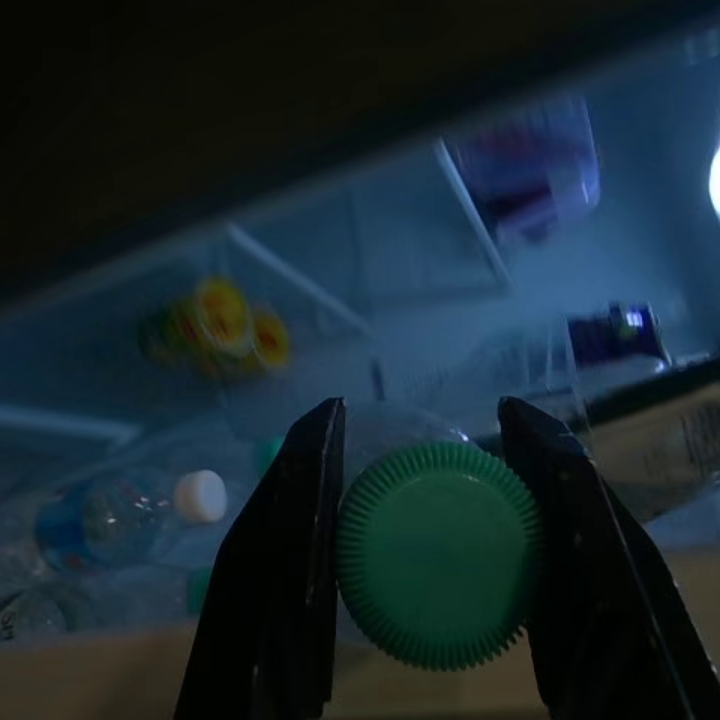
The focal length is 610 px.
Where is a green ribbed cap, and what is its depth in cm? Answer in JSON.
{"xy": [440, 524], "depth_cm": 7.8}
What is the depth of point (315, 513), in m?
0.076
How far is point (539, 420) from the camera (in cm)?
9.4
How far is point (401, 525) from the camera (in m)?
0.078
